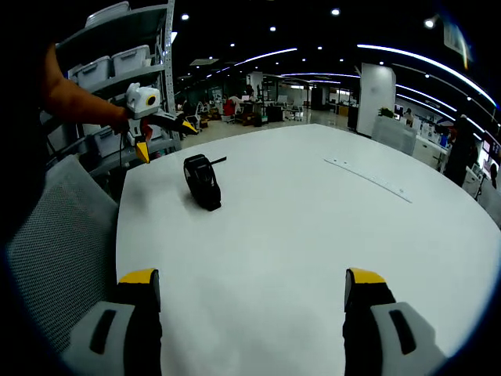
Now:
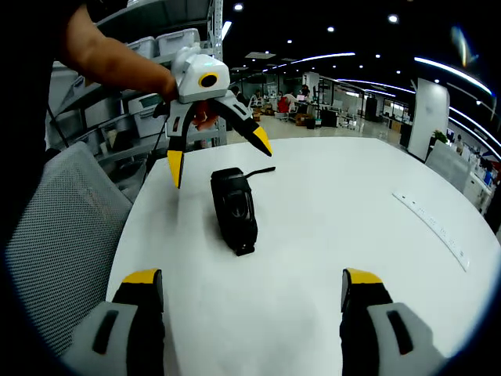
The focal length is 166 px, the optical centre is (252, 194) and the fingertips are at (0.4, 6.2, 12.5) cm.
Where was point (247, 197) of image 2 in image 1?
[211, 170]
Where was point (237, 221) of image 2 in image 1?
[207, 186]
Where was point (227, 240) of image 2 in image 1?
[201, 203]
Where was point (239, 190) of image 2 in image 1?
[205, 164]
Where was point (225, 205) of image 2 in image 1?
[197, 176]
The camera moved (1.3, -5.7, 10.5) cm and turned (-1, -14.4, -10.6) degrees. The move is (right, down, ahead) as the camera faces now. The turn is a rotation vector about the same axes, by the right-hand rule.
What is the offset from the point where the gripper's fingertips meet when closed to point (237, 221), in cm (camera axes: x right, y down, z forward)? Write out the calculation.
Match in image 1: (207, 186)
Lens distortion: small
Corrected for the turn = (207, 186) rotated by (1, 14.4, 10.6) degrees = (252, 179)
Shift in y = 179 - 221 = -42 px
Pixels from centre = 179 - 194 = -15 px
Depth = (focal length × move down - pixels from centre × move ahead) / shift = (166 × (-5.7) - (-15) × 10.5) / (-42) = (-946.2 - (-157.5)) / (-42) = -788.7 / (-42) = 18.8 cm
Right of the camera = (x - centre x) × depth / focal length = (237 - 252) × 18.8 / 166 = -1.7 cm
Down from the camera = (y - centre y) × depth / focal length = (221 - 194) × 18.8 / 166 = 3.1 cm
Offset = (right, down, depth) - fingertips = (-1.7, 3.1, 18.8) - (0.4, 6.2, 12.5) = (-2.1, -3.1, 6.3) cm
Between the fingers? no
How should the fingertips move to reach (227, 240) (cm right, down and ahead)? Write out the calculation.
Match in image 1: (201, 203)
Lens distortion: small
Corrected for the turn = (201, 203) rotated by (1, 14.4, 10.6) degrees = (244, 194)
Shift in y = 194 - 240 = -46 px
Pixels from centre = 194 - 194 = 0 px
Depth = (focal length × move down - pixels from centre × move ahead) / shift = (166 × (-5.7) - 0 × 10.5) / (-46) = (-946.2 - 0) / (-46) = -946.2 / (-46) = 20.6 cm
Right of the camera ≈ -3.3 cm
Down from the camera ≈ 5.9 cm
Offset = (right, down, depth) - fingertips = (-3.3, 5.9, 20.6) - (0.4, 6.2, 12.5) = (-3.7, -0.3, 8.1) cm
Between the fingers? no
